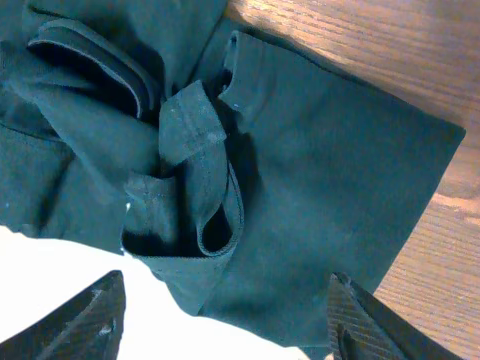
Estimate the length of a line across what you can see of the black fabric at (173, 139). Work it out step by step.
Actual size ≈ 17.2 cm
Opposite edges: (125, 247), (228, 20)
Apparent size = sqrt((228 - 125)^2 + (247 - 20)^2) = 249 px
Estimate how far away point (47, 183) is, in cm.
24.0
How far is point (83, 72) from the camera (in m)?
0.203
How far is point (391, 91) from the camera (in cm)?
24.1
